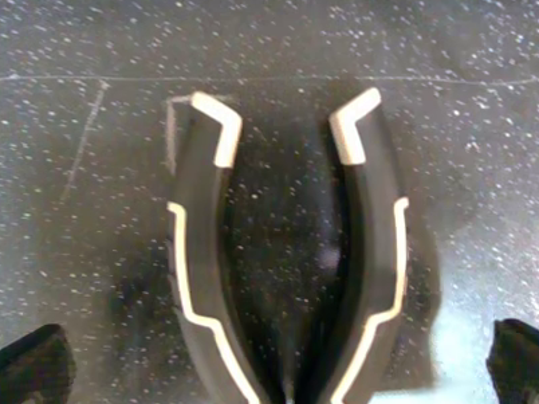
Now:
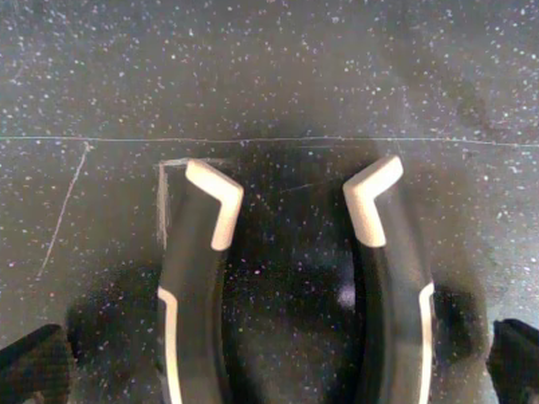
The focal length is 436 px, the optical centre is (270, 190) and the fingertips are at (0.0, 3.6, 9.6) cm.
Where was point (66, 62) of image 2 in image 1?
[84, 9]
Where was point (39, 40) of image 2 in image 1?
out of view
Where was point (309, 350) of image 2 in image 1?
[300, 266]
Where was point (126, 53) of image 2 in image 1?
[137, 1]
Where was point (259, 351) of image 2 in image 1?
[257, 267]
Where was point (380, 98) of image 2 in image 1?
[362, 41]
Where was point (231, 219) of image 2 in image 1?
[231, 141]
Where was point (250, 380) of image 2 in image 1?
[249, 291]
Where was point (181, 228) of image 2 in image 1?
[188, 149]
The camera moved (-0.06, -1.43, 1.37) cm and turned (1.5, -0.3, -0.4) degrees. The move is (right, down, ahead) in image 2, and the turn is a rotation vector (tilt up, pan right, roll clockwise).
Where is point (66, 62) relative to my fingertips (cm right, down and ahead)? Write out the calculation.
In image 1: (84, 9)
Lens distortion: small
Without the rotation = (84, 9) rotated by (-1.5, 0.3, 0.4) degrees = (90, 21)
Parallax in y = 21 − 62 = -41 px
Pixels from centre = 21 − 190 = -169 px
Depth = (focal length × move down − pixels from centre × move ahead) / parallax = (436 × (-1.43) − (-169) × 1.37) / (-41) = (-623.48 − (-231.53)) / (-41) = -391.95 / (-41) = 9.6 cm
Right of the camera = (x − centre x) × depth / focal length = (66 − 270) × 9.6 / 436 = -4.5 cm
Down from the camera = (y − centre y) × depth / focal length = (62 − 190) × 9.6 / 436 = -2.8 cm
From the fingertips = (right, down, depth) − fingertips = (-4.5, -2.8, 9.6) − (0.0, 3.6, 9.6) = (-4.5, -6.4, 0.0) cm
Between the fingers? no
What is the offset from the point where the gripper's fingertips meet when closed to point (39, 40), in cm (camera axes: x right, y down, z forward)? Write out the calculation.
In image 1: out of view, so can't triangulate
Depth by eye ≈ 9.6 cm
Right of the camera = (x − centre x) × depth / focal length = (39 − 270) × 9.6 / 436 = -5.1 cm
Down from the camera = (y − centre y) × depth / focal length = (40 − 190) × 9.6 / 436 = -3.3 cm
From the fingertips = (right, down, depth) − fingertips = (-5.1, -3.3, 9.6) − (0.0, 3.6, 9.6) = (-5.1, -6.9, 0.0) cm
Between the fingers? no
